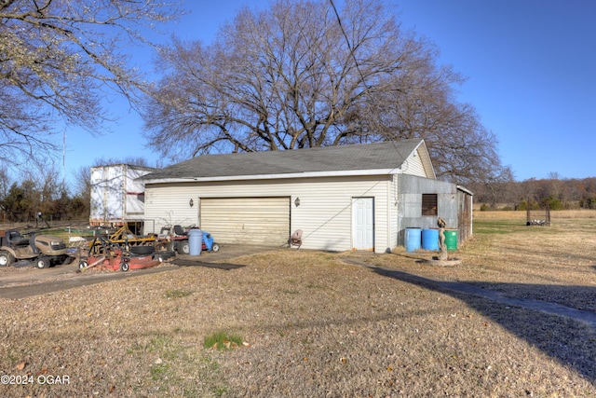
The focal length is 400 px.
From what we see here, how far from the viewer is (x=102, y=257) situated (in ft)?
32.7

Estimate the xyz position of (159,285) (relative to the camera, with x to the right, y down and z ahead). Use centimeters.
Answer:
(-266, 167, 779)

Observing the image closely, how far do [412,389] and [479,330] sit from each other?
6.81 feet

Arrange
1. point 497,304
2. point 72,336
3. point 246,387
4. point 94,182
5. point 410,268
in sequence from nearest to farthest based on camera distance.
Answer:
point 246,387 < point 72,336 < point 497,304 < point 410,268 < point 94,182

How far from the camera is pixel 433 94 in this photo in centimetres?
2489

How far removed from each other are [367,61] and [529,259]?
50.9ft

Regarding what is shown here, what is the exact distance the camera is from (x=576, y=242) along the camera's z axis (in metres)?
18.2

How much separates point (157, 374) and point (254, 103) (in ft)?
79.9

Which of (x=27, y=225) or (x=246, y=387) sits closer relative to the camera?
(x=246, y=387)

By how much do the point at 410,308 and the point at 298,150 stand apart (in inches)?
554

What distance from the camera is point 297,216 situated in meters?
15.1

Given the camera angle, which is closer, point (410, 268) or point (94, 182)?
point (410, 268)

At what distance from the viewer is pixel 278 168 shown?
1600 centimetres

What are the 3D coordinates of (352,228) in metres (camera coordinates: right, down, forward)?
(1.90, 1.04, 14.12)

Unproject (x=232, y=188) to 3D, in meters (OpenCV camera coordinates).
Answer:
(-2.68, -0.42, 16.50)

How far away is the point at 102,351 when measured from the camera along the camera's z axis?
4.41 meters

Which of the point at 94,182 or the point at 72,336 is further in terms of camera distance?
the point at 94,182

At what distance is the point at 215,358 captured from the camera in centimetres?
429

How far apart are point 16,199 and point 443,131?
1362 inches

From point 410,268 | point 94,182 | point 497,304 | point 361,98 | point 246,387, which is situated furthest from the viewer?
point 361,98

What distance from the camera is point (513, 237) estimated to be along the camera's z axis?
852 inches

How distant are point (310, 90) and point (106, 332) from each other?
23.7 metres

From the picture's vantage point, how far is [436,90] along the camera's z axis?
82.6ft
